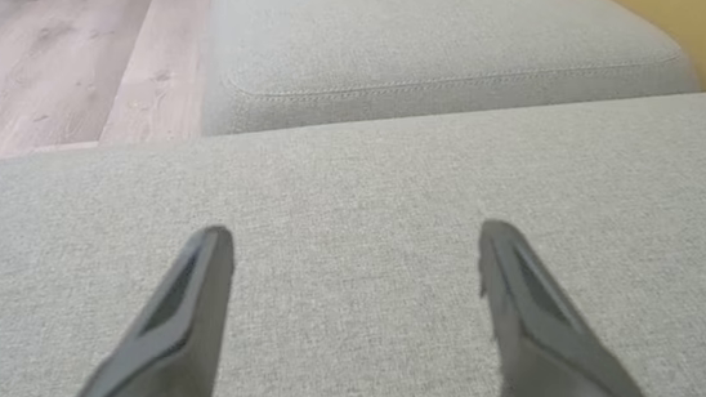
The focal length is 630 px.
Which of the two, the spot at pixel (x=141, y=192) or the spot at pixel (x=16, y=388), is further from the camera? the spot at pixel (x=141, y=192)
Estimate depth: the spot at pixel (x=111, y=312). about 30.4 cm
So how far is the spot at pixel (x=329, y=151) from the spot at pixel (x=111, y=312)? about 19.1 cm
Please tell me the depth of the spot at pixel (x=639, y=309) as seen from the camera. about 28.7 cm
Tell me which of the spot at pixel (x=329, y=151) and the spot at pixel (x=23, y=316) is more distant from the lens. the spot at pixel (x=329, y=151)
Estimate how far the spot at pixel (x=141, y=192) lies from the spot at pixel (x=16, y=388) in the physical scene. about 16.1 cm
